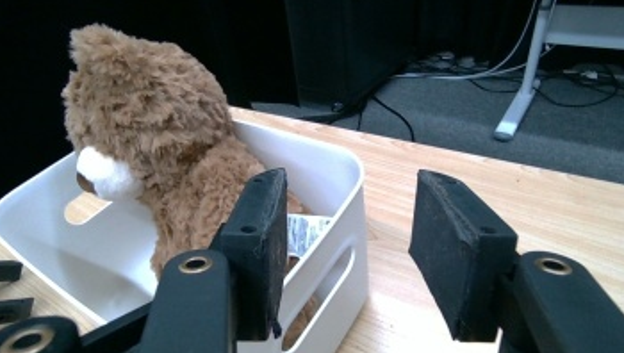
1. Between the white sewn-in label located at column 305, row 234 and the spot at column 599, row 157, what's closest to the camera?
white sewn-in label located at column 305, row 234
